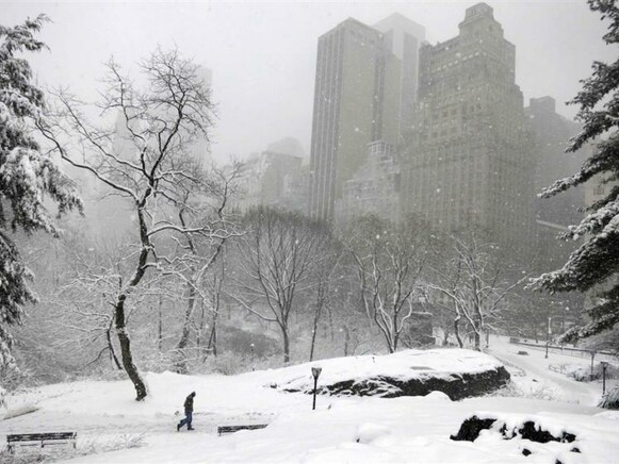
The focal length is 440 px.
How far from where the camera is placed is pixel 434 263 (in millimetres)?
42669

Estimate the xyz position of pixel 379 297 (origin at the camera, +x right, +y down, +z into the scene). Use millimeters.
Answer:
(5409, 5044, 33704)

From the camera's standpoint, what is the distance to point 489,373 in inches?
848

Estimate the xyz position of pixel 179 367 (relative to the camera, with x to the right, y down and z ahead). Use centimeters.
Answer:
(-706, 737, 2367)

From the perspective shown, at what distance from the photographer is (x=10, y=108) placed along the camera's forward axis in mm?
10881

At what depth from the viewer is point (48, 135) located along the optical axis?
14620 mm

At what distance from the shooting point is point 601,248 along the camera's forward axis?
11.2 metres

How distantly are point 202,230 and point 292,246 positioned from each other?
1638cm

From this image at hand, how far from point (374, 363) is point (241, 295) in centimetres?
2823

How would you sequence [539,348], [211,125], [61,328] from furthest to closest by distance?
[539,348], [61,328], [211,125]

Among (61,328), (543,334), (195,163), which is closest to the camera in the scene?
(195,163)

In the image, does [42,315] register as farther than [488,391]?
Yes

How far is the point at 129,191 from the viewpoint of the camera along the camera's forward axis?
52.3 feet

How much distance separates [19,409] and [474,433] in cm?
1604

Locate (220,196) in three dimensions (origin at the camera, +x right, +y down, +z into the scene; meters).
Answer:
(-4.22, -1.68, 20.59)

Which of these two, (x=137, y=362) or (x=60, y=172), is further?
(x=137, y=362)

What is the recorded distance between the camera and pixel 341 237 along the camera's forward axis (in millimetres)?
43091

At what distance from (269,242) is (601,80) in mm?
24043

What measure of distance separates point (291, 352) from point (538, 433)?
32844mm

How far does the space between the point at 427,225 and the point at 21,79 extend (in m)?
39.7

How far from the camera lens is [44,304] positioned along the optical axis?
28.6 metres

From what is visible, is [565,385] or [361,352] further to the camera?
[361,352]

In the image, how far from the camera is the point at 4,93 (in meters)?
10.8
